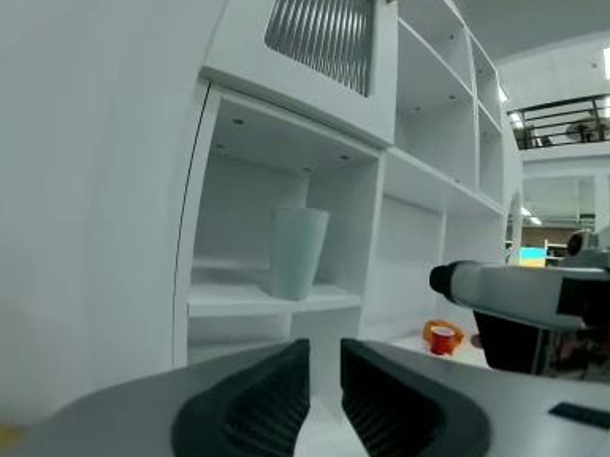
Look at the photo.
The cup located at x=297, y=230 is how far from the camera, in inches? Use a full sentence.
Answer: The distance between the lens and the cup located at x=297, y=230 is 11.5 inches.
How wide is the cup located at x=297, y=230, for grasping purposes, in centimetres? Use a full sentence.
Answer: The real width of the cup located at x=297, y=230 is roughly 6.6 centimetres.
